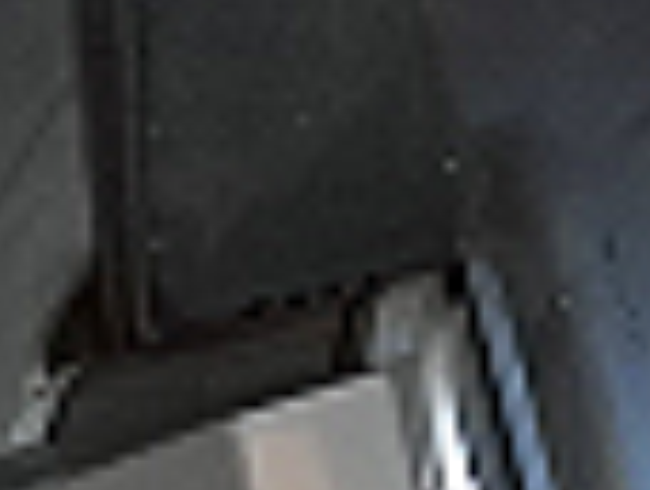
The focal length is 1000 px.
[request] Check if pixel [518, 74] is closer to camera than pixel [131, 324].
[reply] yes
[request] Given pixel [108, 381] and pixel [39, 96], return the one closer to the camera.
[reply] pixel [108, 381]
[request] I'd like the distance from the camera to pixel [587, 461].
[reply] 39.0 cm
[request] distance from camera to pixel [5, 415]?
[reply] 51.2 cm
[request] How far is pixel [587, 17] from where the picture was taken?
[reply] 40.8 cm
[request] Estimate the true distance between pixel [131, 324] and pixel [108, 381].
[reply] 9.9 cm
